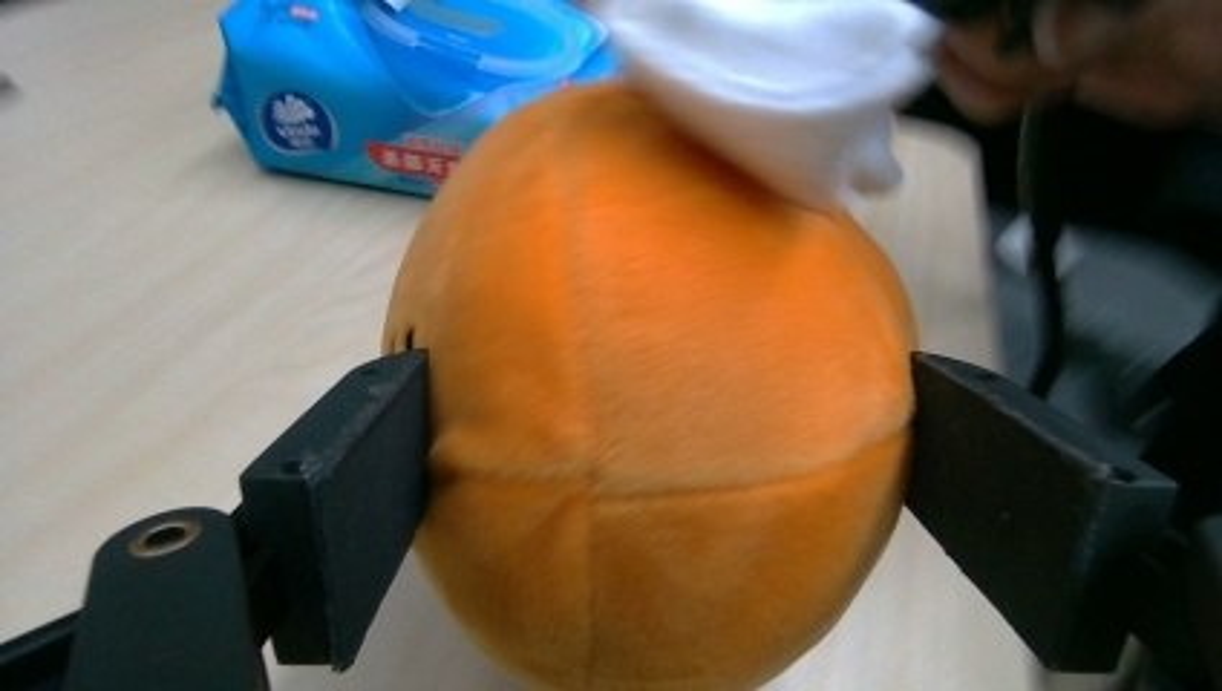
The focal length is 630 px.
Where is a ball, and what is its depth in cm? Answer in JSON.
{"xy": [649, 390], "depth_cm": 7.2}
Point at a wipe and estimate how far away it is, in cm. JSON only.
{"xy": [779, 79], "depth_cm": 7.2}
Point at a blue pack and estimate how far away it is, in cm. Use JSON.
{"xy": [419, 87], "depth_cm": 25.1}
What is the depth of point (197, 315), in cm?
22.8
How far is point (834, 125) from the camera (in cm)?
7.2
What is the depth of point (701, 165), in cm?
8.3
